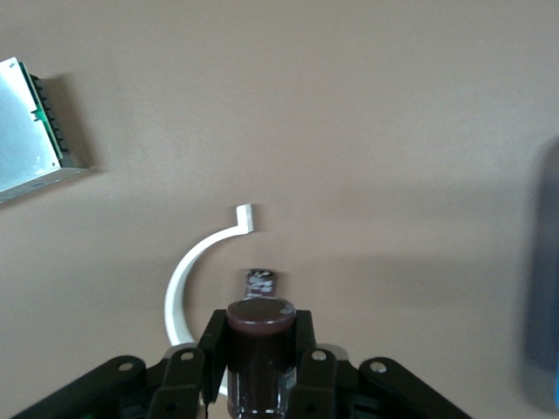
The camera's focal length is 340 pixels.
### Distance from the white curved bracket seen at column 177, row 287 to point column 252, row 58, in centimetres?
21.9cm

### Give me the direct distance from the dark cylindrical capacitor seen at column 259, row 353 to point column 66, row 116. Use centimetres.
31.0cm

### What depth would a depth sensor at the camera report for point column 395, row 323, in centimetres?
32.1cm

